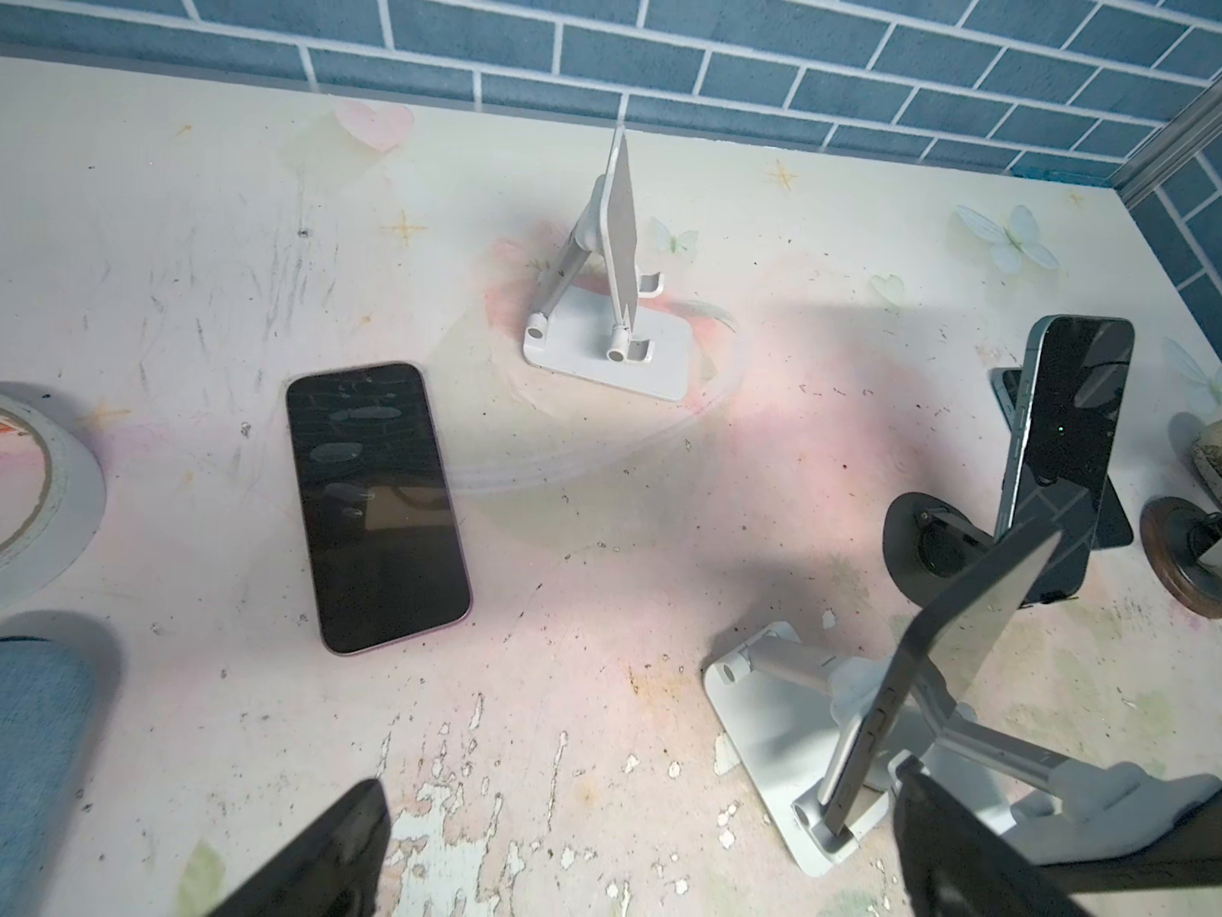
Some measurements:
Suppose I rotate this shot 90° clockwise to make it portrait. Will the phone seen at (x=390, y=578) sit higher or lower in the frame than the tape roll seen at (x=43, y=545)?
[1] lower [2] higher
1
Starting at the tape roll seen at (x=43, y=545) in the picture, which direction, left or right, leads horizontally to the phone seen at (x=390, y=578)?
[1] left [2] right
2
